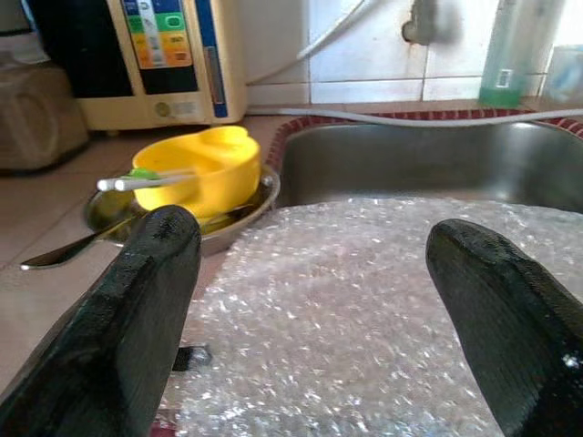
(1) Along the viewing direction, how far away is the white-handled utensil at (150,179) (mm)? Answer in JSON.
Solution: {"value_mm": 250}
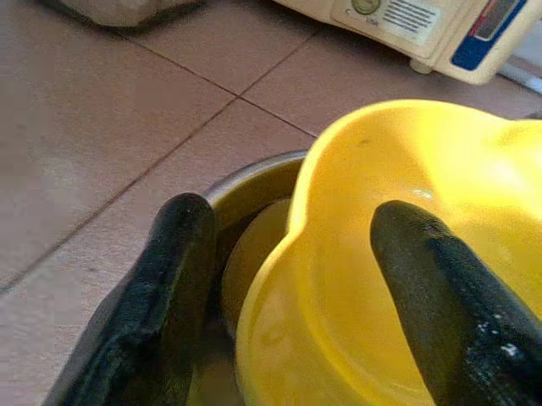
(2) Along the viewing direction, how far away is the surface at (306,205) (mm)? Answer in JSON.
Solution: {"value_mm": 98}
